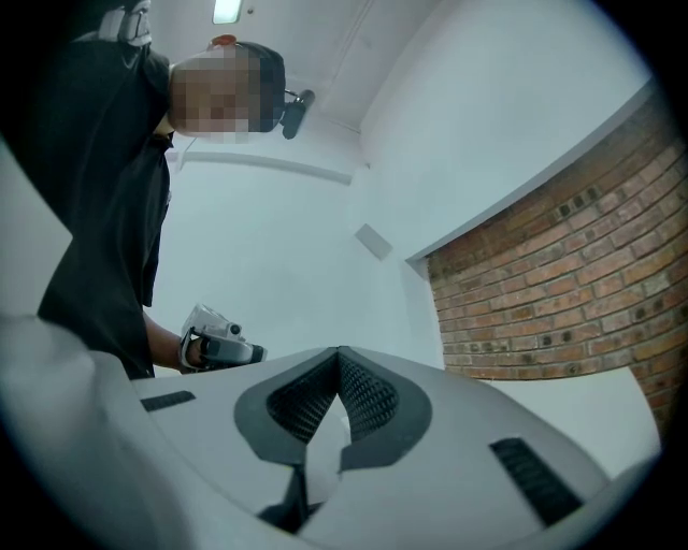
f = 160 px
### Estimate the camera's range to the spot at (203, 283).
23.1 inches.

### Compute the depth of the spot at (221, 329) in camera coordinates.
8.9 inches.

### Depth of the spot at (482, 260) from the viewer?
23.5 inches.

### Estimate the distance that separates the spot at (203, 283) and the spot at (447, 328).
46.7 inches.

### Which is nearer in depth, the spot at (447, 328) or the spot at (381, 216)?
The spot at (447, 328).

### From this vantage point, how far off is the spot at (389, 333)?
33.2 inches.

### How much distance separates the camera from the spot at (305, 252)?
33.0 inches.

